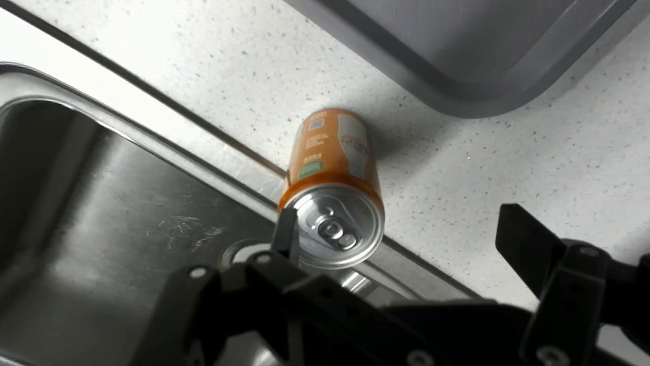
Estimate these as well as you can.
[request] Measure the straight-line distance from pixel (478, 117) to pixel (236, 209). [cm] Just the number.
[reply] 32.2
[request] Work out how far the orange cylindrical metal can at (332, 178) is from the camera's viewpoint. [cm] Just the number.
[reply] 17.9
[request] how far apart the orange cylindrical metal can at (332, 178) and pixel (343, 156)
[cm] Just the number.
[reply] 2.3
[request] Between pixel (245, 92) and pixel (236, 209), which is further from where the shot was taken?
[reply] pixel (236, 209)
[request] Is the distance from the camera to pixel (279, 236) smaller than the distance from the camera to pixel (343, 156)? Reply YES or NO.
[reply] YES
